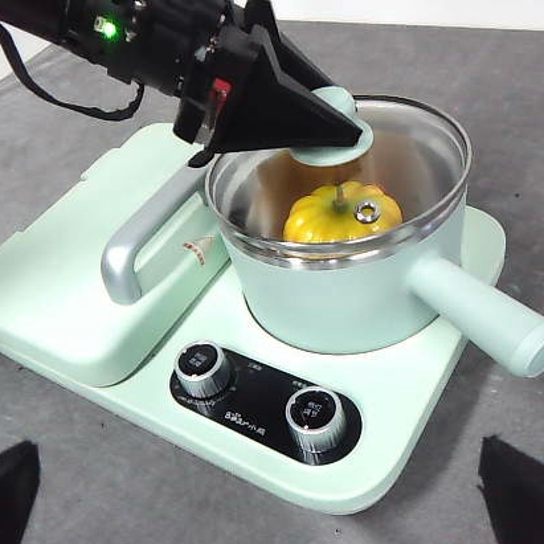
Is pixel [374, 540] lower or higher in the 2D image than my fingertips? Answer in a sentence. Pixel [374, 540] is lower in the 2D image.
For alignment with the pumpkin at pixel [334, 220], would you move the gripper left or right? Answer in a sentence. To bring the tool in line with the pumpkin at pixel [334, 220], nudge it right.
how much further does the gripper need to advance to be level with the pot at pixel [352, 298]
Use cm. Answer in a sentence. Measured along the approach axis, the fingertips are short of the pot at pixel [352, 298] by 21.9 cm.
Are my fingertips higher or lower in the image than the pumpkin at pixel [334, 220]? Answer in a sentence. The fingertips are lower in the image.
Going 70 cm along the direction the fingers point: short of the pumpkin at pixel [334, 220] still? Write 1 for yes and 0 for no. 0
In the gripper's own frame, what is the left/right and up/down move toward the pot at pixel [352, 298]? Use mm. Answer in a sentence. Aligning the claw with the pot at pixel [352, 298] in the gripper's own frame takes 54 mm to the right and 43 mm down.
